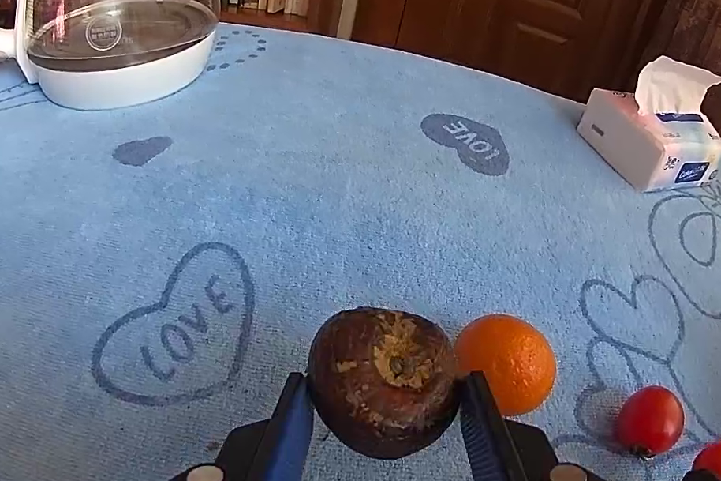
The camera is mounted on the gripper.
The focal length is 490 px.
Q1. In a left-right flipped copy of this picture, which side would the dark brown fruit @ x=380, y=368 be on relative to the orange @ x=502, y=347, left or right?
A1. right

Q2. Is it accurate to tell a viewer of this photo that the orange @ x=502, y=347 sits on the left side of the dark brown fruit @ x=380, y=368?
A2. no

Q3. Would shoving the tissue box @ x=656, y=151 leftward bring it closer to the middle of the picture?
A3. yes

Q4. A person stands in front of the camera, facing it. Which of their hands, left or right, is nearer to the tissue box @ x=656, y=151?
A4. left

